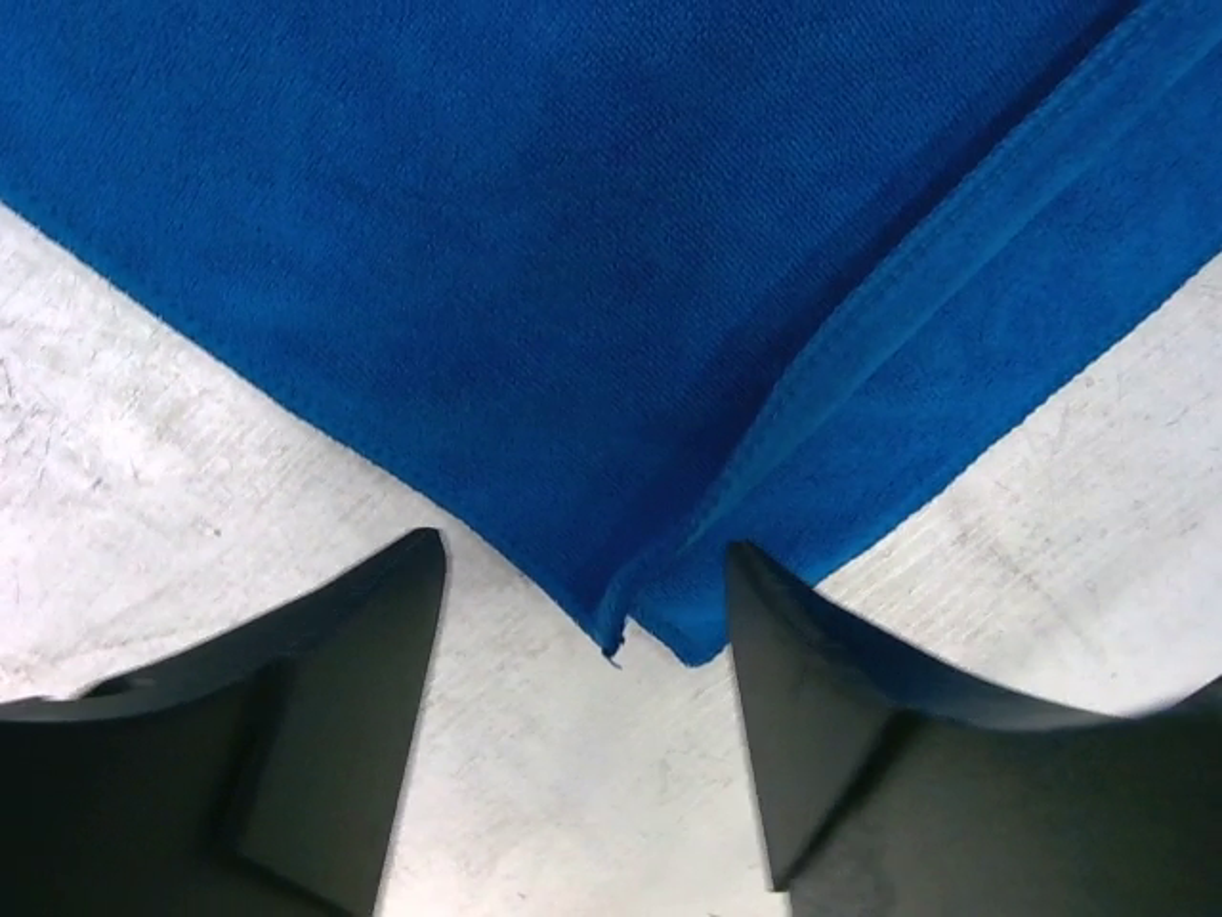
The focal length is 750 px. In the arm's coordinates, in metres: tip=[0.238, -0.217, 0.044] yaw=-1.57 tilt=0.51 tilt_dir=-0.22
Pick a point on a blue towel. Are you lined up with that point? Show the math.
Blue towel: at (659, 281)
Where the gripper would land: (573, 497)
Offset right in the picture ≈ 0.018 m
Offset up in the picture ≈ 0.049 m
Picture right, in the arm's axes = (cos(yaw), sin(yaw)) = (cos(-1.57), sin(-1.57)) = (0.001, -1.000)
Picture up, in the arm's axes = (-sin(yaw), cos(yaw)) = (1.000, 0.001)
Move = offset right · picture right + offset up · picture up = 0.018 · (0.001, -1.000) + 0.049 · (1.000, 0.001) = (0.049, -0.018) m
Goal = tip + move = (0.238, -0.217) + (0.049, -0.018) = (0.287, -0.235) m
Distance to move = √(0.049² + (-0.018)²) = 0.052 m
Lined up (within 0.02 m)? 0.052 ≥ 0.02, so no
